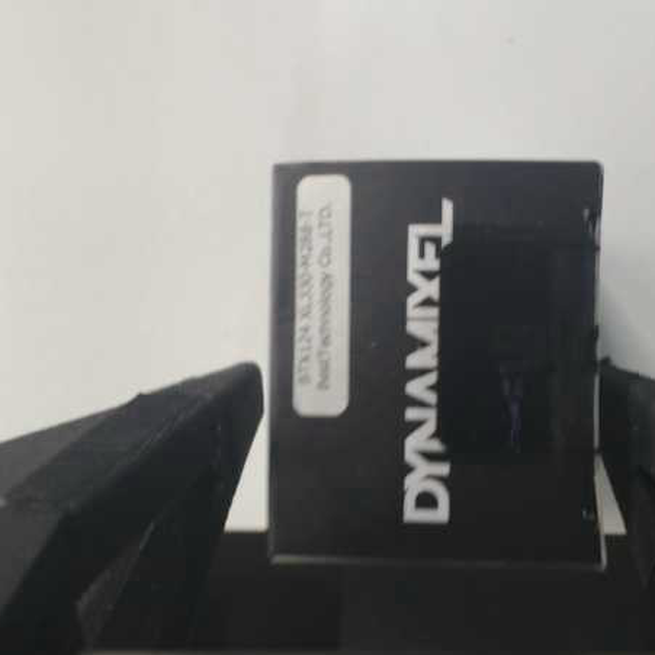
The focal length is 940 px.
A gripper closing on the box needs an opening of about 48 mm.
The estimated depth of the box from the camera is 130 mm.
